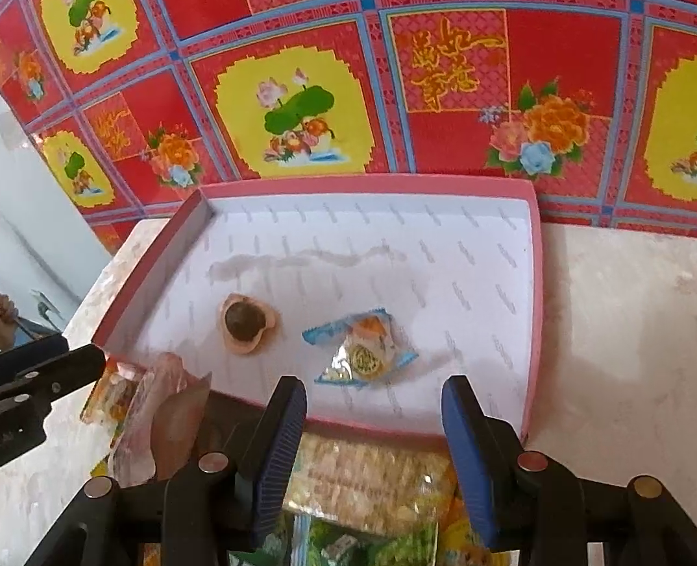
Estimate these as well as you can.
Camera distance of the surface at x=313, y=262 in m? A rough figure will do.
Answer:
0.28
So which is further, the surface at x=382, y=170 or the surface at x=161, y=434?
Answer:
surface at x=382, y=170
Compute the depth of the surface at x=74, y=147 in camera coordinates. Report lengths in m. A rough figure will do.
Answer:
0.34
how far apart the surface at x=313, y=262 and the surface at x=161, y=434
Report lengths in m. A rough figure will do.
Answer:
0.16
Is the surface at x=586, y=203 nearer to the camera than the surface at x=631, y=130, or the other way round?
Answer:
surface at x=631, y=130
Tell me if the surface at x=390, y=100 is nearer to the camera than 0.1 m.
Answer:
no
